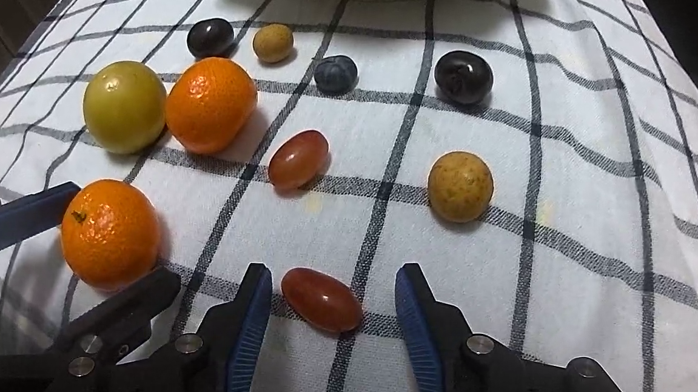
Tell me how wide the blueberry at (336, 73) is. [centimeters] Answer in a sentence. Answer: The blueberry at (336, 73) has a width of 2.1 cm.
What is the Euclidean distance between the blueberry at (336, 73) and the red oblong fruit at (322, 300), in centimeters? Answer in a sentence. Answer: A straight line from the blueberry at (336, 73) to the red oblong fruit at (322, 300) would be 11.0 cm long.
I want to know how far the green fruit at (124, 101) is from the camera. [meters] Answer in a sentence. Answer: The distance between the lens and the green fruit at (124, 101) is 0.156 m.
